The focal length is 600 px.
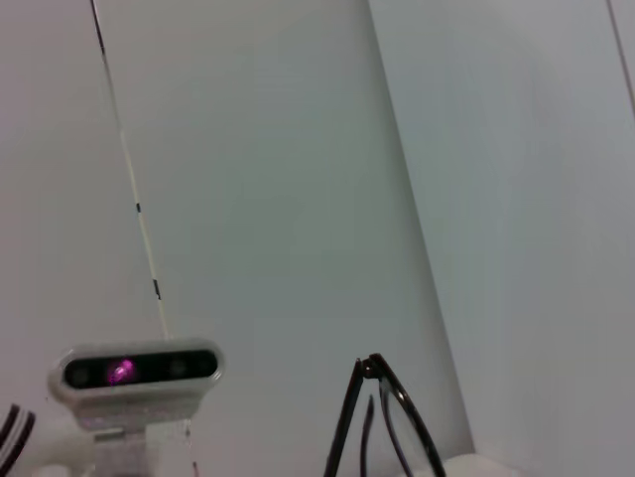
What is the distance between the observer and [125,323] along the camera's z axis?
724 mm

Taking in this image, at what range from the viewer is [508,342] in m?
0.741

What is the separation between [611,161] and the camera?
0.547 m

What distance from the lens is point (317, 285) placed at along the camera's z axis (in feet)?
2.638

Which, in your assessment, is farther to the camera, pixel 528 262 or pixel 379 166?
pixel 379 166

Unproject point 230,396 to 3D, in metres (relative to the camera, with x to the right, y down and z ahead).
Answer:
(-0.119, 0.199, 0.769)

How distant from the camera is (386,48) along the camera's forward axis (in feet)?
2.770

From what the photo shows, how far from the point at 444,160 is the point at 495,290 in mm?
177

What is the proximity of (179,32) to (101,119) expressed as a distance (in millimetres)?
144

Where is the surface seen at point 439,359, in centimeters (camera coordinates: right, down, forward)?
(16.5, 17.1, 86.7)

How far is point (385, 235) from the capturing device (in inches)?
33.09

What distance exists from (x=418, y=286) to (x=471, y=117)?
10.16 inches

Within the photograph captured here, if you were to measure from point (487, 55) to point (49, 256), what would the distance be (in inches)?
21.54

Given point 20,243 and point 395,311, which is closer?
point 20,243

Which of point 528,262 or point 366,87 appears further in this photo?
point 366,87

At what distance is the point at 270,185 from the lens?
78.1 centimetres

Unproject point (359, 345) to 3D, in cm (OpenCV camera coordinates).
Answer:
(4.8, 14.5, 82.5)

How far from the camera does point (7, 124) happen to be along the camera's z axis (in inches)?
26.63

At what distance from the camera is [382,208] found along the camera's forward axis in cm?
83.9

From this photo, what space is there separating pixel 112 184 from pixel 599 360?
56.7 centimetres

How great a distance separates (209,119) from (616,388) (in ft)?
1.788
